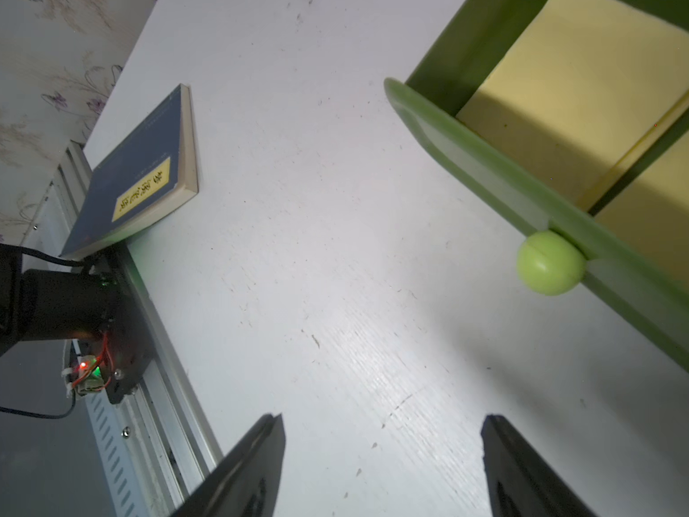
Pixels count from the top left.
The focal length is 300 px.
depth reading for pixel (201, 197) (mm): 305
pixel (499, 97) depth (mm): 156
distance camera to the round light-green knob at (550, 262) (mm): 103
